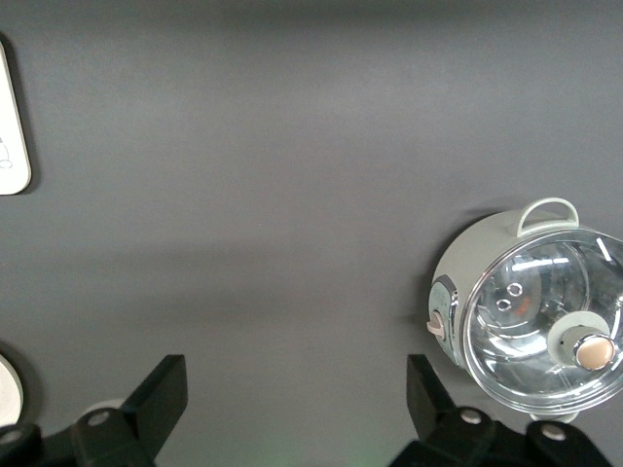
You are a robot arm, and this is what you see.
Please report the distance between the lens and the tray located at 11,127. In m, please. 0.512
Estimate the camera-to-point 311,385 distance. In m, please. 0.616
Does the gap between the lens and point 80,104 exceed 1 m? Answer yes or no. no
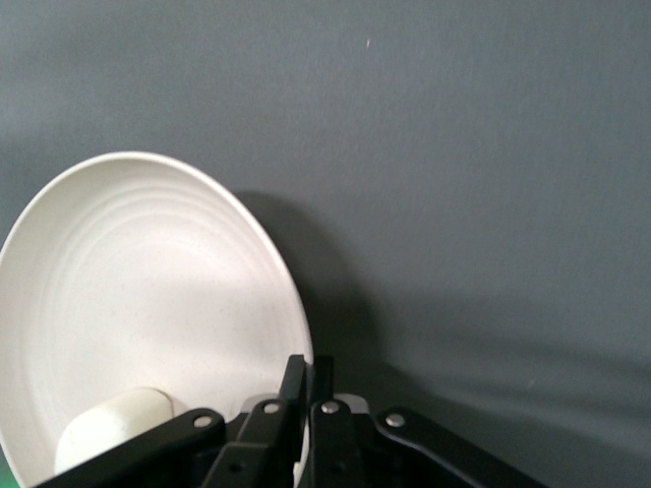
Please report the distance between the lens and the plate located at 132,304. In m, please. 0.223
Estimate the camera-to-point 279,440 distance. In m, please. 0.105
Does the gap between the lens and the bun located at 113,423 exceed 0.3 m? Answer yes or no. no
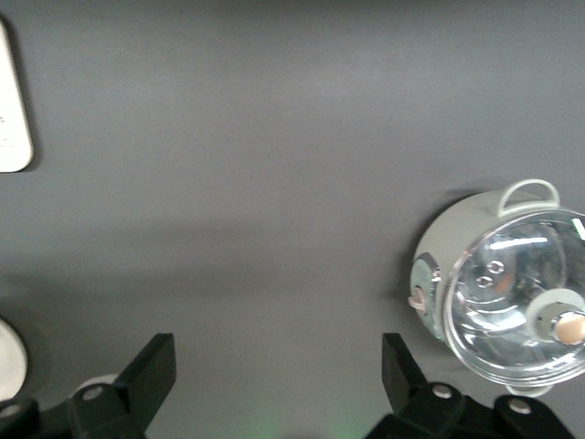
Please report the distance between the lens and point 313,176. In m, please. 0.531
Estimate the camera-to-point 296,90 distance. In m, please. 0.500
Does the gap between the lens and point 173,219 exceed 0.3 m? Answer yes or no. yes
